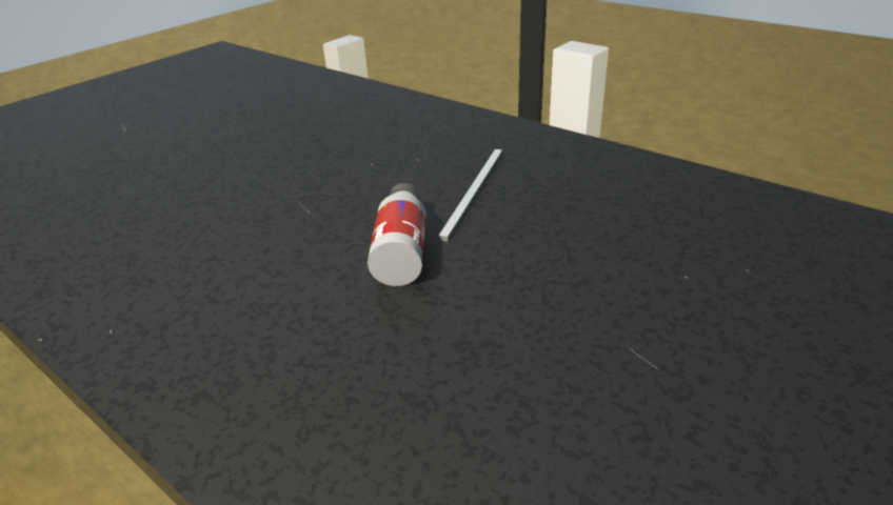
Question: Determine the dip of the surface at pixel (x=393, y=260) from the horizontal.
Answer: about 90°

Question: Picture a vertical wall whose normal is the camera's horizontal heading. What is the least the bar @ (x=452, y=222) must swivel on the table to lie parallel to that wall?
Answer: about 71°

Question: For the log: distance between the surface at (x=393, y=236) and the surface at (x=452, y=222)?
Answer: about 11 cm

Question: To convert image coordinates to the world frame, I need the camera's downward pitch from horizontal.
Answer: about 34°

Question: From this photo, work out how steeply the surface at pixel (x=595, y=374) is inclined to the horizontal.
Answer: about 0°

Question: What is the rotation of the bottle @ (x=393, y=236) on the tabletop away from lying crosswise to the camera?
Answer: about 89°

